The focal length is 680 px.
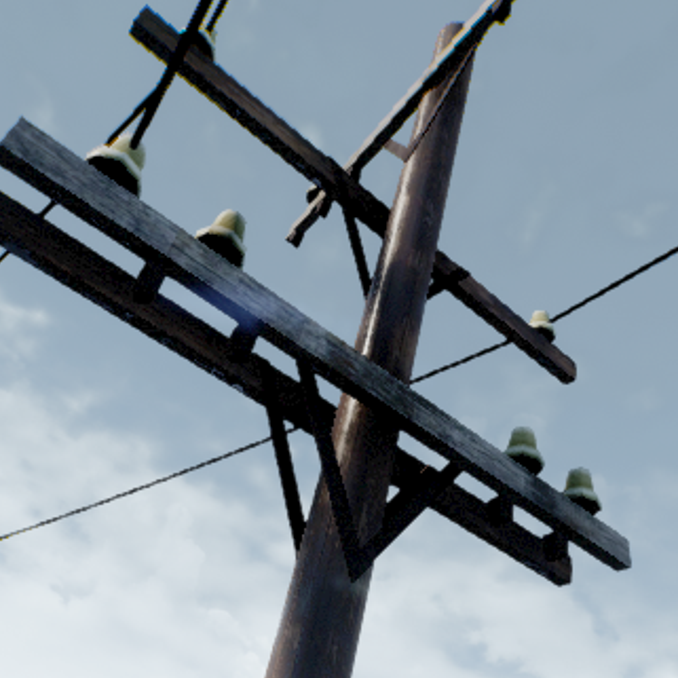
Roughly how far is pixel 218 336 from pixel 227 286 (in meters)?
0.29

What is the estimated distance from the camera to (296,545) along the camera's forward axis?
189 centimetres

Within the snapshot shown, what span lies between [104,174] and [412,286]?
3.58ft

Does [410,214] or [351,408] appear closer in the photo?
[351,408]

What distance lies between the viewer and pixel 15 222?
189 centimetres

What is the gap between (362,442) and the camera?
198 centimetres

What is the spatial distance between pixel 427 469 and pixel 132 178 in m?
1.31

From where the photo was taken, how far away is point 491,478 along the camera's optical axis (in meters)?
2.17

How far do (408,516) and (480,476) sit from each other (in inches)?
14.6

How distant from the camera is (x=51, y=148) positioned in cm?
175

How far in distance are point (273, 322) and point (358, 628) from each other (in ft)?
2.81

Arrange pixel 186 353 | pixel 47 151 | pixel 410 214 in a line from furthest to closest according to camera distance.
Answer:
1. pixel 410 214
2. pixel 186 353
3. pixel 47 151

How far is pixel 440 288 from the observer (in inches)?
116

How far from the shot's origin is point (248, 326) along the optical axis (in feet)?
6.16

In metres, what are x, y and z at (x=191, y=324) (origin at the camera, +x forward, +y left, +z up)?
(2.07, 0.44, 0.03)

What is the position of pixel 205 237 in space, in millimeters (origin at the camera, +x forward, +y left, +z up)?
(1923, 359, 257)

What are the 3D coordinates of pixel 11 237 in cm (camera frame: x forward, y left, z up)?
(186, 86, 25)

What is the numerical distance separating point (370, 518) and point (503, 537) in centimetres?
84

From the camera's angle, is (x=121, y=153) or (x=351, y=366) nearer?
(x=121, y=153)

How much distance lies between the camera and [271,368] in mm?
2159

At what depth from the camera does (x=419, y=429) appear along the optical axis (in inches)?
81.5

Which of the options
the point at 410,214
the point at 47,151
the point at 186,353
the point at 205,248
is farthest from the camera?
the point at 410,214

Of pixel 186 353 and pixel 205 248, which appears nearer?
pixel 205 248
